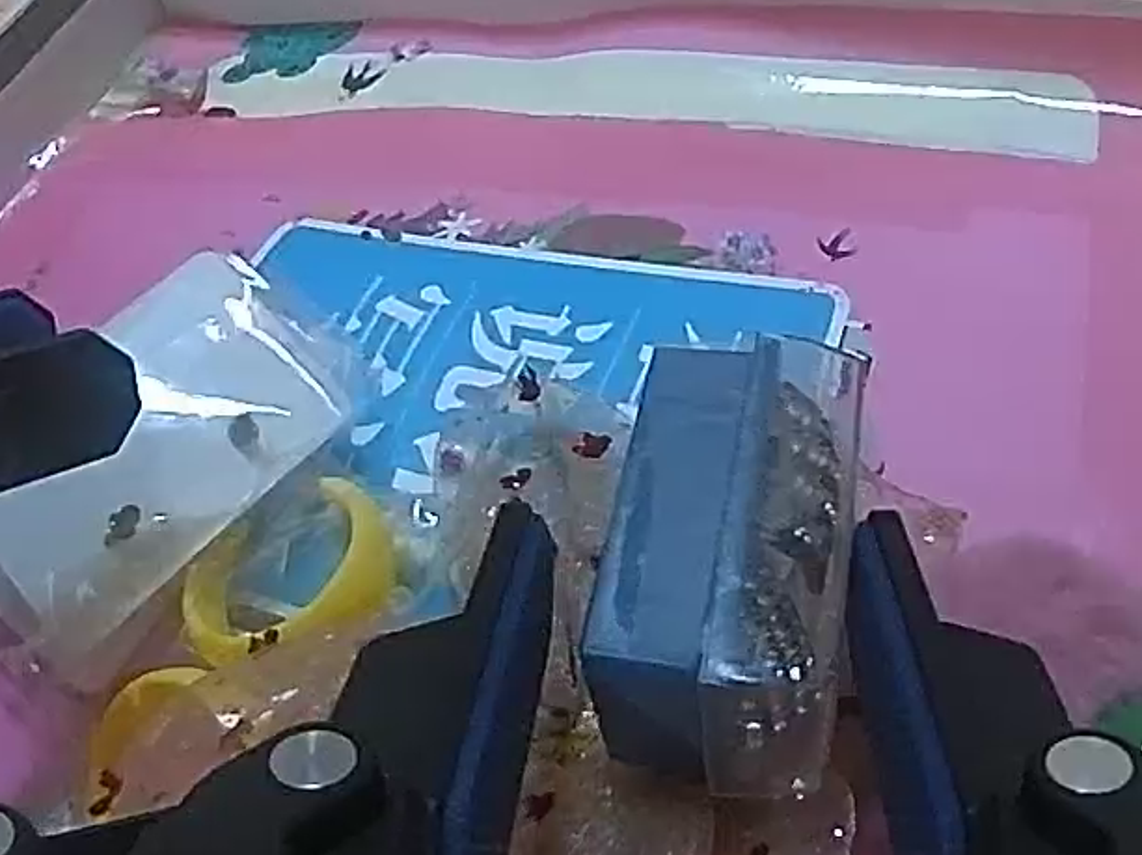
Prompt: Estimate how far from the lens the blue jewelry box at x=718, y=542 is. Answer in cm. No need to be exact. Use a full sentence.
Response: The depth of the blue jewelry box at x=718, y=542 is 10 centimetres.

Prompt: Across, is the blue jewelry box at x=718, y=542 bigger than 1 centimetre?
Response: yes

